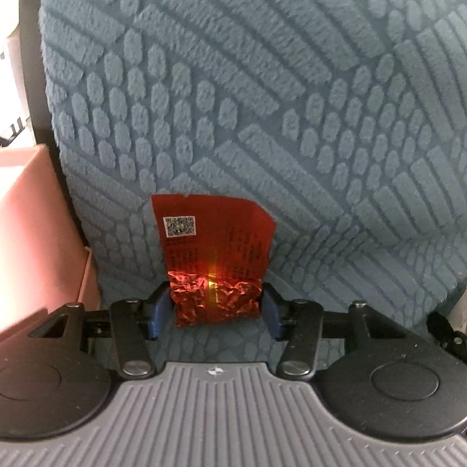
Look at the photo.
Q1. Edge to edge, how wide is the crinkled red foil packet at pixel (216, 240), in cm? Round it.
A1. 5 cm wide.

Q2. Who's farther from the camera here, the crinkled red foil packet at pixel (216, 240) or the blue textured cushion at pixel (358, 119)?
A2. the crinkled red foil packet

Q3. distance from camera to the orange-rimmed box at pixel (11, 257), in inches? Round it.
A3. Approximately 3 in.

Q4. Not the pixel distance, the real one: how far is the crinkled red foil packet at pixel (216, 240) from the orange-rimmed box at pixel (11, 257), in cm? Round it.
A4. roughly 9 cm

